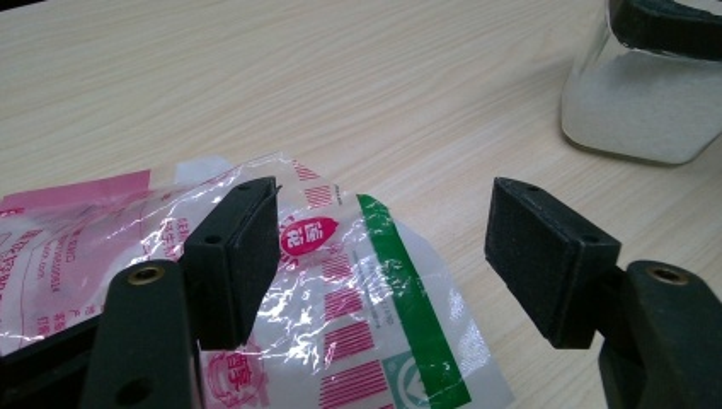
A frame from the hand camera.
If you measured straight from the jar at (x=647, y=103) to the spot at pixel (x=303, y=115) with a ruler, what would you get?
The distance is about 19.6 centimetres.
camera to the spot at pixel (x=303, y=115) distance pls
25.1 centimetres or so.
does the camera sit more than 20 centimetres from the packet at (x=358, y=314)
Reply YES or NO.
NO
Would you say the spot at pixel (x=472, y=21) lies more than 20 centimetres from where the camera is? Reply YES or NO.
YES
